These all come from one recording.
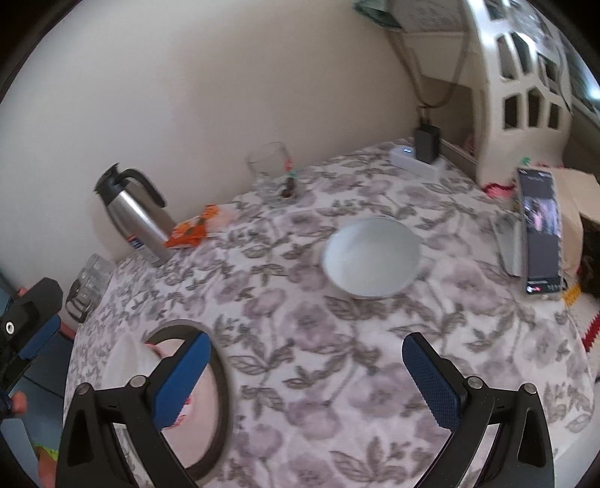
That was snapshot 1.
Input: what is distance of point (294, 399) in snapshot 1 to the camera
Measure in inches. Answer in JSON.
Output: {"result_in": 9.2}
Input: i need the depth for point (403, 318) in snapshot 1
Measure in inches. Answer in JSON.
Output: {"result_in": 9.8}
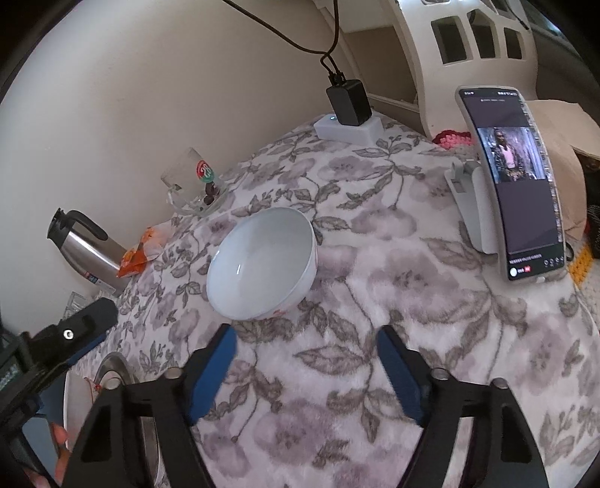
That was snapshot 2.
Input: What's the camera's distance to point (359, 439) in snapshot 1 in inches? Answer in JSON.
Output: {"result_in": 7.2}
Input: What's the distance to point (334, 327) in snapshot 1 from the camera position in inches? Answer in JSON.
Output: {"result_in": 10.7}
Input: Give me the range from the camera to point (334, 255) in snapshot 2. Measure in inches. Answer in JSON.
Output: {"result_in": 8.8}
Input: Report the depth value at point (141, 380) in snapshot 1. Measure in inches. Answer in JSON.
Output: {"result_in": 2.5}
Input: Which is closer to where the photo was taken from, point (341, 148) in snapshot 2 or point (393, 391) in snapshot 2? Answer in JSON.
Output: {"result": "point (393, 391) in snapshot 2"}
